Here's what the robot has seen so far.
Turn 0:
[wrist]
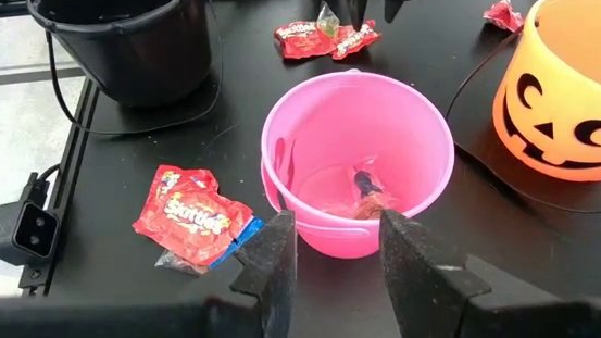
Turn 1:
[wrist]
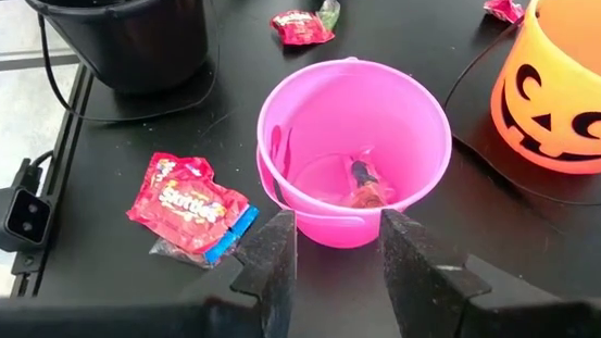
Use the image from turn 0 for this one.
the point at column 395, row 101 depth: 30.8 cm
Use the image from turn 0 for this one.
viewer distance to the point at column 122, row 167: 40.1 cm
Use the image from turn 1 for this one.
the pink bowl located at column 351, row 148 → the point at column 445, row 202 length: 11.1 cm
